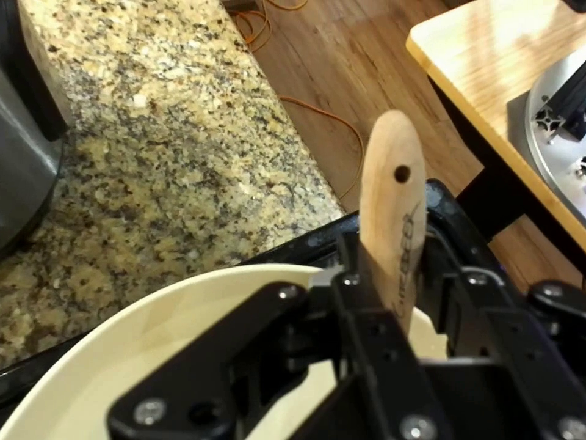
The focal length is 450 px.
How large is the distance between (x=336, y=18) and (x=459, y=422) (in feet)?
6.146

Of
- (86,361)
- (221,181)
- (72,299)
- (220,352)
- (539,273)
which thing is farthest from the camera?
(539,273)

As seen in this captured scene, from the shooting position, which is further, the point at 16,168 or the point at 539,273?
the point at 539,273

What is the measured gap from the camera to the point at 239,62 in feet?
1.586

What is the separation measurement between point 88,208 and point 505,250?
1.347 m

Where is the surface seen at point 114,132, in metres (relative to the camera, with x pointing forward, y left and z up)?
(0.426, 0.167, 0.082)

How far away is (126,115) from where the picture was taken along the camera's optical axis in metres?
0.436

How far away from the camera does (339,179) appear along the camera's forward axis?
144.6 cm

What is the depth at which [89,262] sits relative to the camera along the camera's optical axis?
0.372 m

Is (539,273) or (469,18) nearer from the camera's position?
(469,18)

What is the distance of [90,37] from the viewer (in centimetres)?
46.9

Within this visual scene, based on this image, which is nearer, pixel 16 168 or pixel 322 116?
pixel 16 168

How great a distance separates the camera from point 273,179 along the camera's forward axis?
0.427 metres

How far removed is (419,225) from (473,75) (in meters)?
0.396

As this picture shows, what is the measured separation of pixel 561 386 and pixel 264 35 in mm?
1747

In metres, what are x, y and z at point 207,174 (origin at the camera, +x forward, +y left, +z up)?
(0.420, 0.080, 0.042)

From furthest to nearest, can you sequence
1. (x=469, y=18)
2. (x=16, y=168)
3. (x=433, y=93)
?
(x=433, y=93) → (x=469, y=18) → (x=16, y=168)

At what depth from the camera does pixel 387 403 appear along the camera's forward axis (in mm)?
73

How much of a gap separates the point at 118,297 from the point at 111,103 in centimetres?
19.3

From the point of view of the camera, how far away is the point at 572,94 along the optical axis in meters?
0.440

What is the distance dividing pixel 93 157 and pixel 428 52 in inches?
14.10

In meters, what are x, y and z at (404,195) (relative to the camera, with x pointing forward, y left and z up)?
(0.143, -0.036, 0.008)

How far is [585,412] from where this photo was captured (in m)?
0.070
